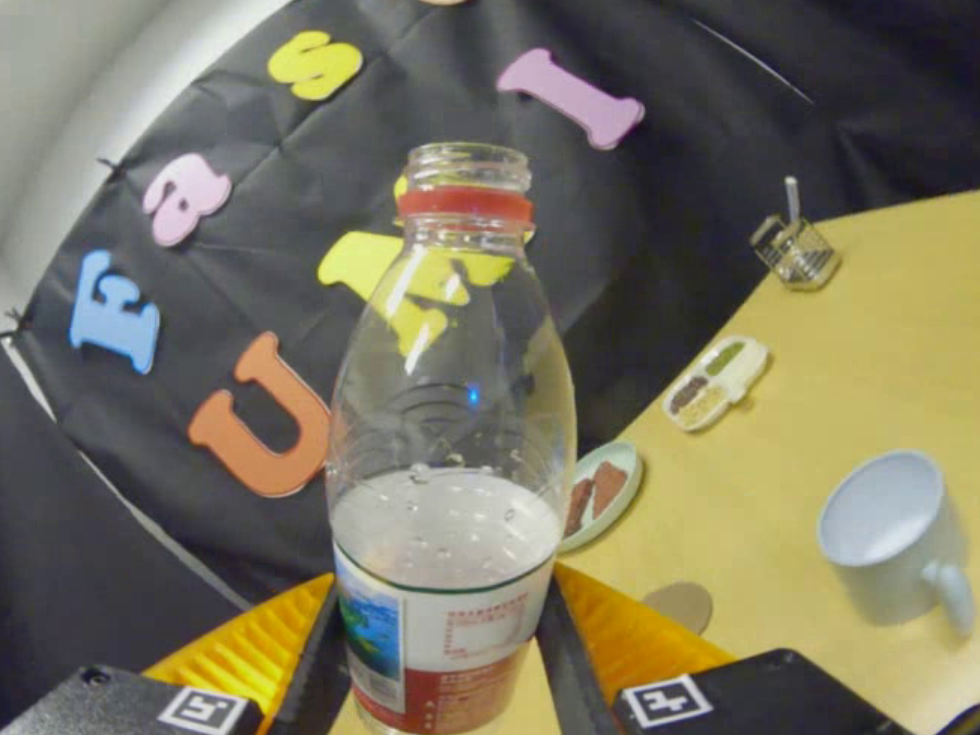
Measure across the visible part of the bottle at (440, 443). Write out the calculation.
Actual size ~ 5.3 cm
Opposite edges: (331, 434), (573, 456)
Apparent size = sqrt((573 - 331)**2 + (456 - 434)**2) = 243 px
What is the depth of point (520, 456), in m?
0.098
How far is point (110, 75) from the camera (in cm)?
108.4
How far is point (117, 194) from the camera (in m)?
1.022
